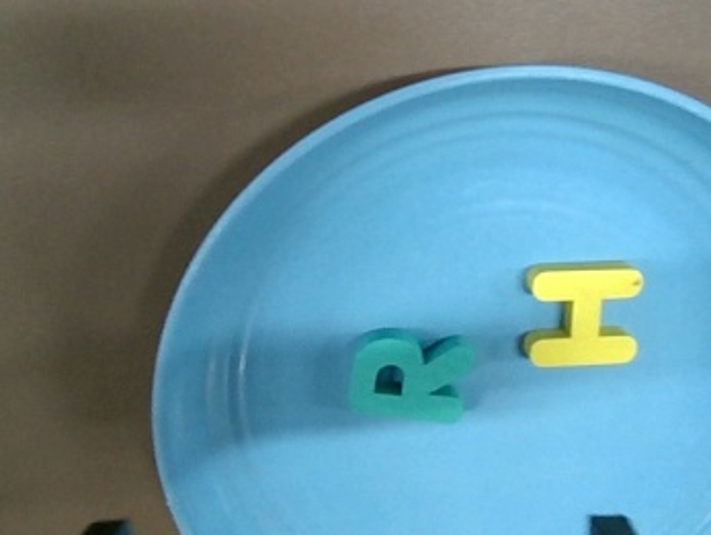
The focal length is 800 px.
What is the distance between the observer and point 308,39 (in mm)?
207

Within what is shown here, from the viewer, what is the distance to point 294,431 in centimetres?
24.0

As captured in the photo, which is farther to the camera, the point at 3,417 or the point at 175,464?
the point at 3,417

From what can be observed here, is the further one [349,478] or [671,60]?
[349,478]

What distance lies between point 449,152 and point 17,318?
0.131 meters

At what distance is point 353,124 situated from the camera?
0.620ft

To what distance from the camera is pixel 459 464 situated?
9.66 inches

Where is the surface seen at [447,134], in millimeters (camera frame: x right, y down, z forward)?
(25, -35, 208)

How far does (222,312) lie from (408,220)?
57 mm

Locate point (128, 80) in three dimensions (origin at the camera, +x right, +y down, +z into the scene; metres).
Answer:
(-0.059, -0.049, 0.211)

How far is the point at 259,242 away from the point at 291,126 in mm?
33

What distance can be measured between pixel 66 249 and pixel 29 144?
0.030 meters

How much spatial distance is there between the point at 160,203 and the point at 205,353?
4.3 centimetres

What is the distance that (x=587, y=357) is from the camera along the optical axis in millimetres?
225

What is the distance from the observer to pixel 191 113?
8.42 inches

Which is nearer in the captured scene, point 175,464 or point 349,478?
point 175,464

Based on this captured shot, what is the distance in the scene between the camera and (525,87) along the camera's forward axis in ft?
0.633

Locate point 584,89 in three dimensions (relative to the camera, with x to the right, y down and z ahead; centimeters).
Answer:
(5.7, -4.4, 19.2)

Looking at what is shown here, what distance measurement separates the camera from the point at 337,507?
9.81 inches

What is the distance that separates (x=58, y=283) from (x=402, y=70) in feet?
0.372

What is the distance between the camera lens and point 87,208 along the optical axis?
22.3 cm
